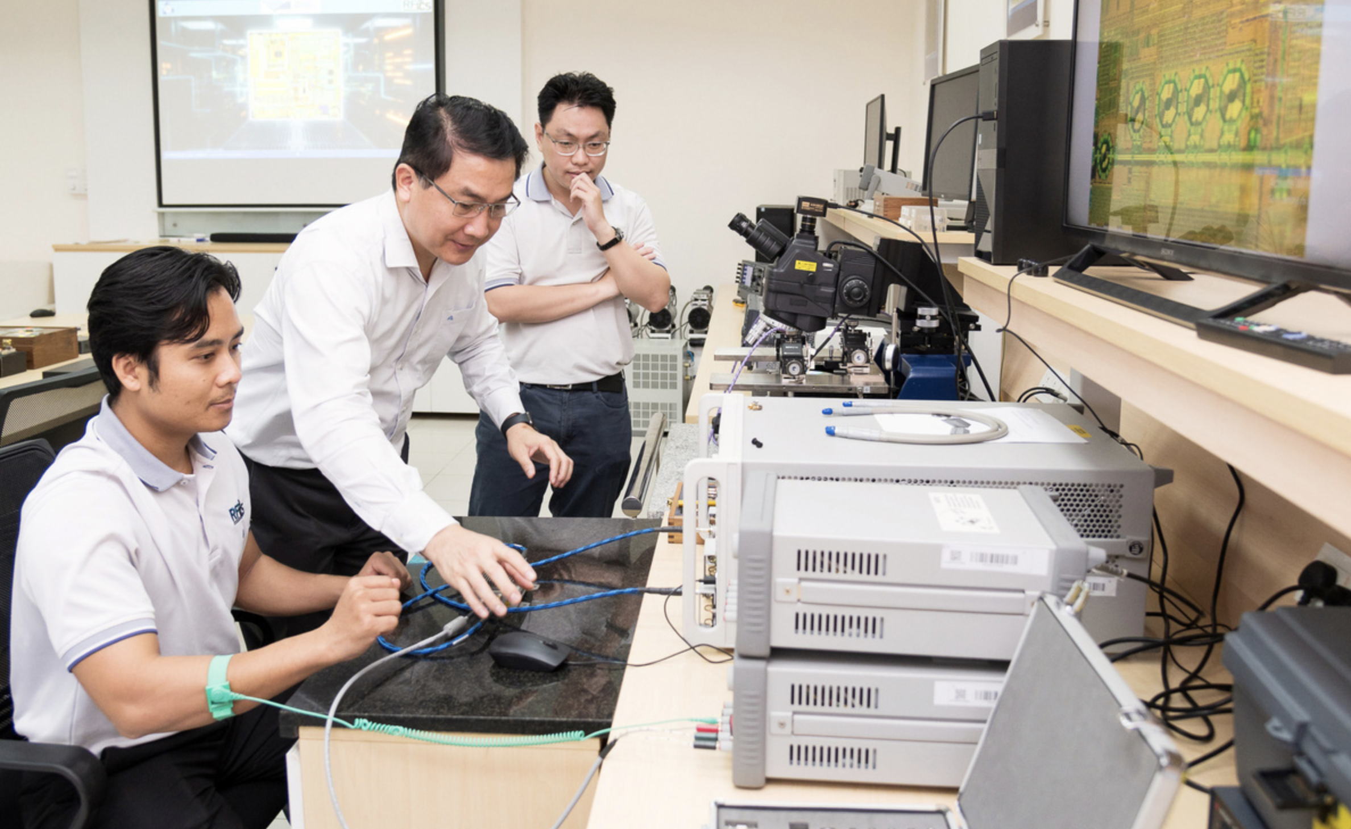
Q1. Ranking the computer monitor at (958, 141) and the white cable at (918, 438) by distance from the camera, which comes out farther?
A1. computer monitor

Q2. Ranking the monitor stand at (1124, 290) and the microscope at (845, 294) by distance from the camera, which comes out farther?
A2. microscope

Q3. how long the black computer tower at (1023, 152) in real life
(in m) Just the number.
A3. 0.36

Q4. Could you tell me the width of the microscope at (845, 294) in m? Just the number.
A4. 0.35

